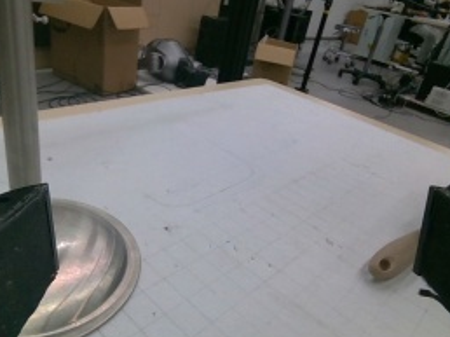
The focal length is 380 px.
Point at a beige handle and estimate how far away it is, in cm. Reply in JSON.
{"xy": [393, 259], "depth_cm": 30.0}
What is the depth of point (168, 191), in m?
0.374
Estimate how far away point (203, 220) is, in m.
0.341
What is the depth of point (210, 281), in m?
0.277
